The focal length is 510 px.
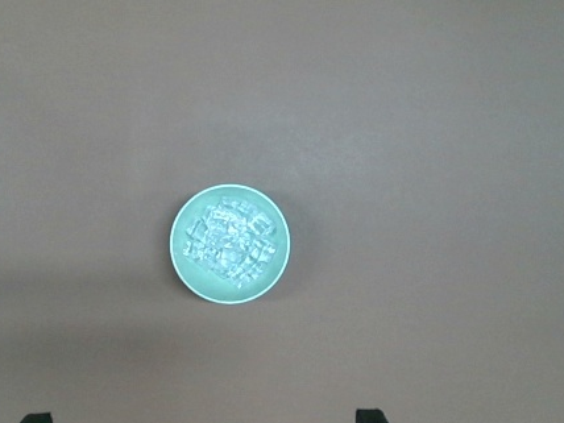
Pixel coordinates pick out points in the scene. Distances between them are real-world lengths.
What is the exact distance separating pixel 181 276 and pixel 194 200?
8.6 cm

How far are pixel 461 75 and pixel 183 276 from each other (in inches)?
16.36

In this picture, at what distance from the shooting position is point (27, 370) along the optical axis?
0.591m

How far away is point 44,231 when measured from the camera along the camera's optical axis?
0.591 meters

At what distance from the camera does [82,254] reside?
0.597 m

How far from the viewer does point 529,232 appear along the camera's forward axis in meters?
0.665

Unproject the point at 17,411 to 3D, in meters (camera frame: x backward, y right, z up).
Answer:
(-0.591, -0.326, -0.247)

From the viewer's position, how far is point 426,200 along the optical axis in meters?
0.648

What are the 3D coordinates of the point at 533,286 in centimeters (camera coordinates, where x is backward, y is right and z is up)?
(-66.7, 31.6, -9.6)

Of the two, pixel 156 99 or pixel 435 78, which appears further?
pixel 435 78

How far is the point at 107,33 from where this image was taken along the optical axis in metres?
0.596

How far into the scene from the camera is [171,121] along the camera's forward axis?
60.7 centimetres

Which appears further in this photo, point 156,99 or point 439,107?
point 439,107

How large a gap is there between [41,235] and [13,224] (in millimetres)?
35

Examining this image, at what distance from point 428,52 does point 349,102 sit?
0.115 meters

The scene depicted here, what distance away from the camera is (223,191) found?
58.1cm

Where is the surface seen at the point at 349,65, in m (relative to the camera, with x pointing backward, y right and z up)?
(-0.632, 0.081, 0.176)

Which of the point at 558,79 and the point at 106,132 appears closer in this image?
the point at 106,132

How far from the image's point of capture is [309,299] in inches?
24.88

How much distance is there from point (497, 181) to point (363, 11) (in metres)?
0.267

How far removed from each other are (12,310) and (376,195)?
1.528 feet
